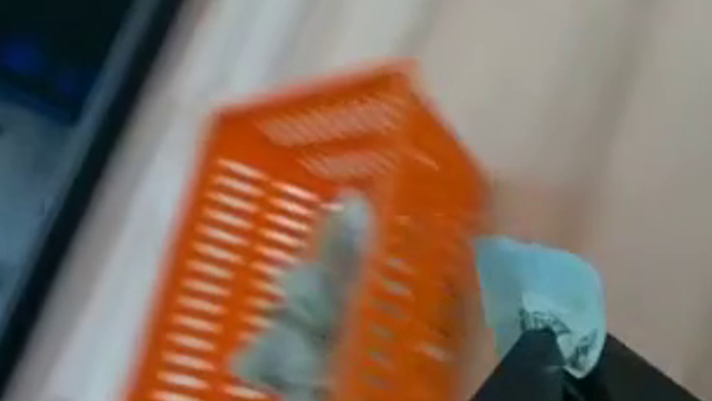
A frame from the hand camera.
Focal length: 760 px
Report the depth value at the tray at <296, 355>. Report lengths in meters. That's 0.285 m.
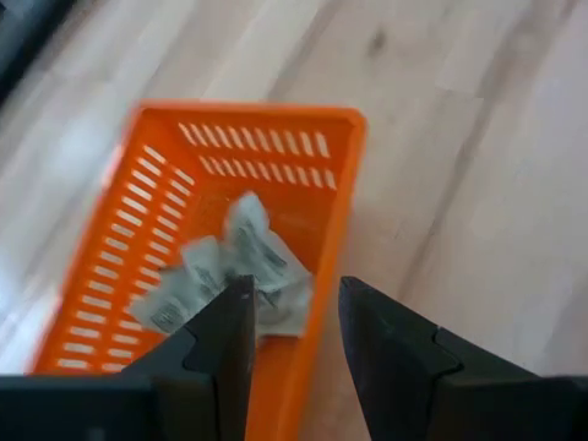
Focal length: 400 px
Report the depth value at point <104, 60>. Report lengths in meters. That's 0.295 m.
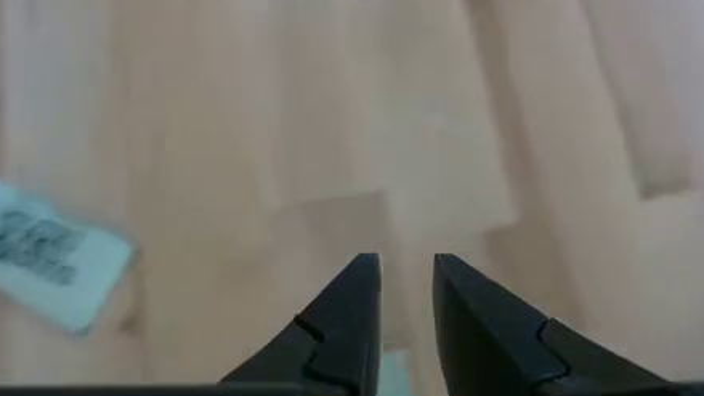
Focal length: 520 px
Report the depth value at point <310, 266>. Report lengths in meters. That's 0.177 m.
